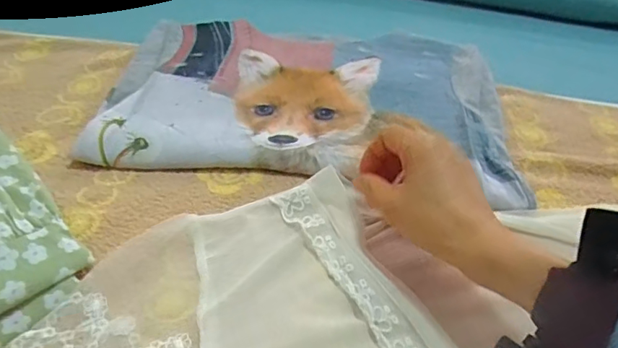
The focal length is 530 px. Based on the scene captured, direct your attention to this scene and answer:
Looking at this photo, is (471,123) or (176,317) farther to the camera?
(471,123)

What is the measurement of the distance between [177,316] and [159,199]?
109 mm

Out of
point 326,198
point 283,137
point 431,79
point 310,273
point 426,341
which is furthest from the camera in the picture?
point 431,79

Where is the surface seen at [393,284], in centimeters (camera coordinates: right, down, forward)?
(5.7, 7.4, 35.6)

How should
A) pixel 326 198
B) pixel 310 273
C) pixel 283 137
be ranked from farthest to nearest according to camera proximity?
pixel 283 137 > pixel 326 198 > pixel 310 273

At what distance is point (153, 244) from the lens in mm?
368

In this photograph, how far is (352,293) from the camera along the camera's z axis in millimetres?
349

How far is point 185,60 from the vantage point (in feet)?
1.872

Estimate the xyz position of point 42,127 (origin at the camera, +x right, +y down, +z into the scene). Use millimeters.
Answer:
(-242, -42, 483)

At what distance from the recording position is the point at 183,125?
0.470 meters

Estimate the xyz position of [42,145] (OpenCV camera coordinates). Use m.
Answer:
(-0.233, -0.025, 0.463)

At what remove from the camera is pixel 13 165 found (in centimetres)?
38.6

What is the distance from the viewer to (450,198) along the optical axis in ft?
1.071

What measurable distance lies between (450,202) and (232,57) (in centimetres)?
34.0

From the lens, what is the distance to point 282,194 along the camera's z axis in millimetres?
417

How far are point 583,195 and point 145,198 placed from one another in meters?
0.371

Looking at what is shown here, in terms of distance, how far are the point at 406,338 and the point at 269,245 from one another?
11.3 centimetres

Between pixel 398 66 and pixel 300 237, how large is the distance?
10.71 inches

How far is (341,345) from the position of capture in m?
0.327

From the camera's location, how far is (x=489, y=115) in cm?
52.3

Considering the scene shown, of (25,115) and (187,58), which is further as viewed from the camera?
(187,58)

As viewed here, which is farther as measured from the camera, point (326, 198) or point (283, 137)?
point (283, 137)

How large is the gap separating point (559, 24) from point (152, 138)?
2.078ft
